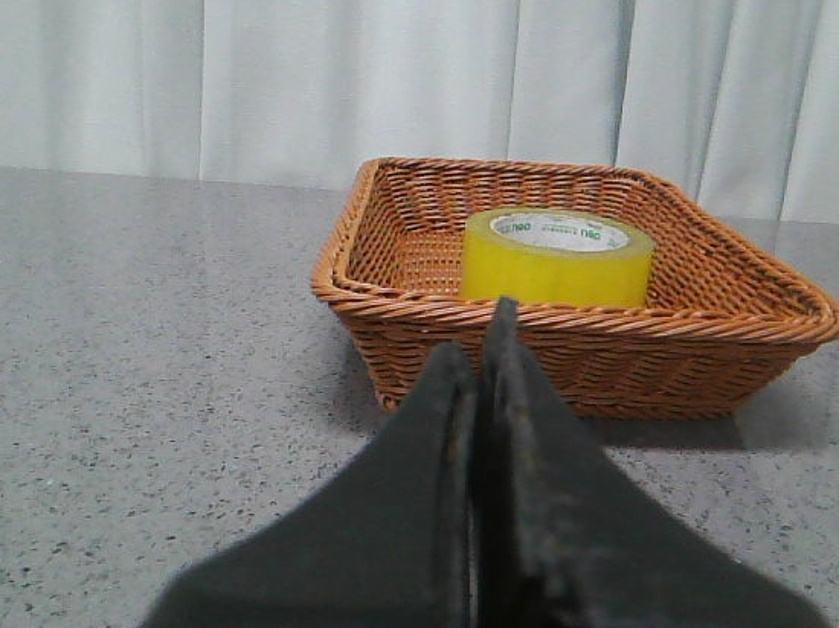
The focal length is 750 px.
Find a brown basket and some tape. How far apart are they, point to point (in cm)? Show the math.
Brown basket: pixel (728, 316), depth ≈ 31.9 cm
Tape: pixel (525, 253), depth ≈ 39.1 cm
Offset in the image plane ≈ 8.6 cm
Depth offset = 39.1 - 31.9 = 7.2 cm
Distance = sqrt(offset in the image plane^2 + depth offset^2) = sqrt(8.6^2 + 7.2^2) = 11.2 cm
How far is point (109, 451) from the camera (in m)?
0.301
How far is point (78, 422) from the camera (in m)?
0.321
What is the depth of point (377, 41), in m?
0.750
